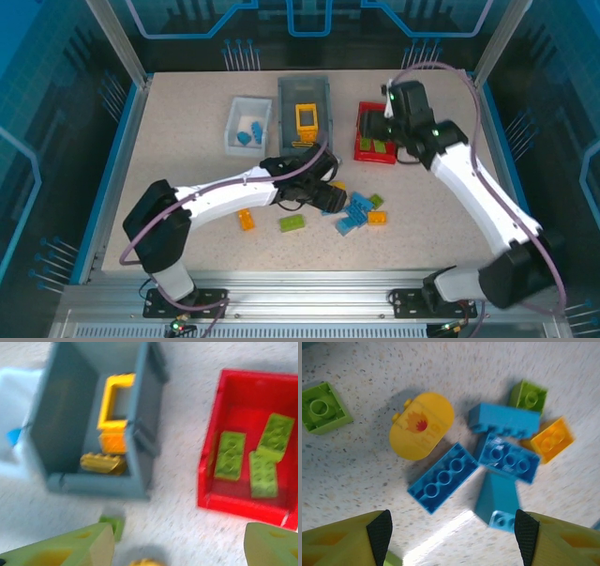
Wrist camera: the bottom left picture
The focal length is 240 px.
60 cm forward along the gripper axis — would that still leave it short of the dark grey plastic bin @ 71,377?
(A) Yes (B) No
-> B
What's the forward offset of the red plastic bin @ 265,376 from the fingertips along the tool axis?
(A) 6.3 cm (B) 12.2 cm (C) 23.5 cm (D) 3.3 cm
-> C
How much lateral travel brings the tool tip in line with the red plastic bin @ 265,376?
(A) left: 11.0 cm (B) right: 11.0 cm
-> B
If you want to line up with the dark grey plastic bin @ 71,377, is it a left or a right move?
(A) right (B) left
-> B
